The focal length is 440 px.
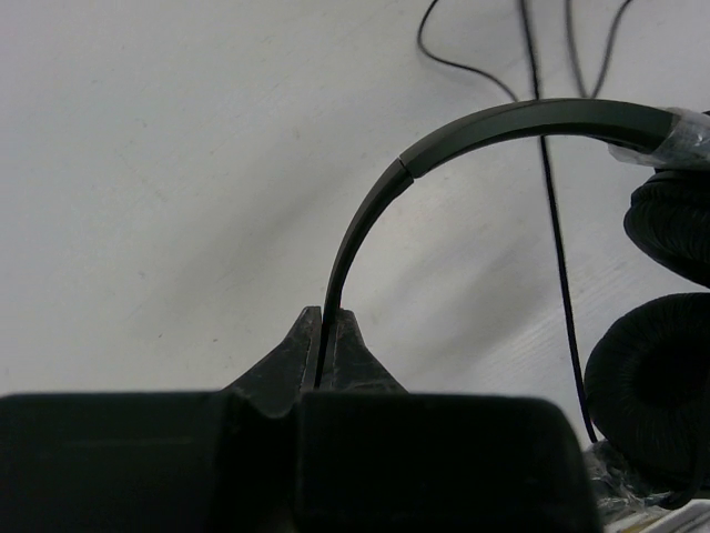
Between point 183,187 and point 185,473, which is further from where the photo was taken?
point 183,187

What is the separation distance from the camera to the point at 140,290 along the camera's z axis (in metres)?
0.35

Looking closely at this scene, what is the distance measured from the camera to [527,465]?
30 millimetres

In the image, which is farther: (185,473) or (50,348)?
(50,348)

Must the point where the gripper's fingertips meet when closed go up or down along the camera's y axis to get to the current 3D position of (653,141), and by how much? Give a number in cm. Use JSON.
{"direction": "up", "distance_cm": 4.8}

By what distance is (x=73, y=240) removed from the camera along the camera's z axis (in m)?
0.36

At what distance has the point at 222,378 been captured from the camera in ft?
1.12

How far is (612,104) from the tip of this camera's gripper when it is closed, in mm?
100

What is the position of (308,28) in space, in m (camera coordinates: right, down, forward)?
(-0.029, -0.184, 0.328)

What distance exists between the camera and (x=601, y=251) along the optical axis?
0.972 ft

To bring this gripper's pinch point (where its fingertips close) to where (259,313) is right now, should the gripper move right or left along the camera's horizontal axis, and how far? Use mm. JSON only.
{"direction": "left", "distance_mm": 62}

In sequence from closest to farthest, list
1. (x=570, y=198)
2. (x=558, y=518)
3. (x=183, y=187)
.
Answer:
1. (x=558, y=518)
2. (x=570, y=198)
3. (x=183, y=187)

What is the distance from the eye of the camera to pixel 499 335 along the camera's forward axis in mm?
308

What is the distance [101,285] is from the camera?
0.36m

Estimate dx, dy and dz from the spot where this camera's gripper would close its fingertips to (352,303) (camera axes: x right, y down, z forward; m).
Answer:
(0.009, 0.008, 0.175)

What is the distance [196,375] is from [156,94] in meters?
0.23

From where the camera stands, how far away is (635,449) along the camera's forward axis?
0.16 metres

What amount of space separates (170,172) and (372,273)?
181 millimetres

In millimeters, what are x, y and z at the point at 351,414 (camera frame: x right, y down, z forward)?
(0, 11, 33)

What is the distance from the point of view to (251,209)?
0.34 metres

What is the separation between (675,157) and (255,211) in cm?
27.5

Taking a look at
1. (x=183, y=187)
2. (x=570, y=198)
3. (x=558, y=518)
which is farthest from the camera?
(x=183, y=187)

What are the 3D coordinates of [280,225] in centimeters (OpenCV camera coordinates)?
(-5.1, -3.4, 33.3)

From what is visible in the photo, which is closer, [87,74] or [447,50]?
[447,50]

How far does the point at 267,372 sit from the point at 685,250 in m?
0.12

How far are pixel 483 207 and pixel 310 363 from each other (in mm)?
246

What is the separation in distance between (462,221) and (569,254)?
7.7cm
